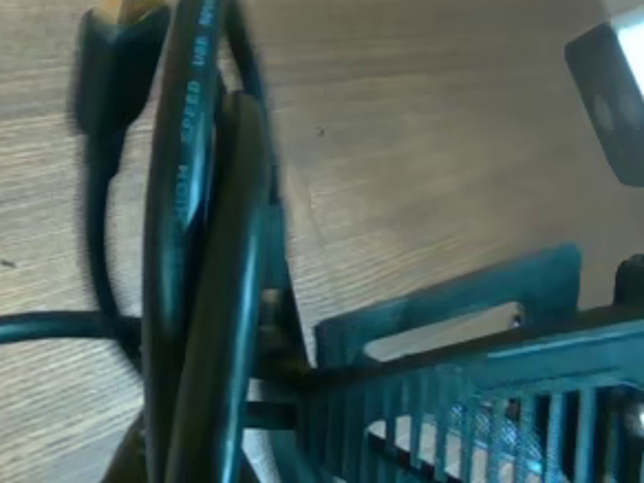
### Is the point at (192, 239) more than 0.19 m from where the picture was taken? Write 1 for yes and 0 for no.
0

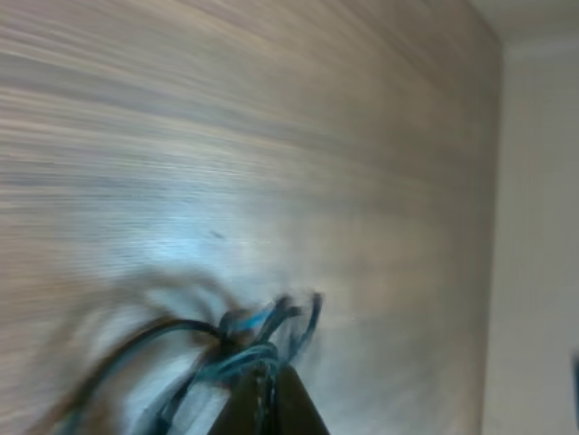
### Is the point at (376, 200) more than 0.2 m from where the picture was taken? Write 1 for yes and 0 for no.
1

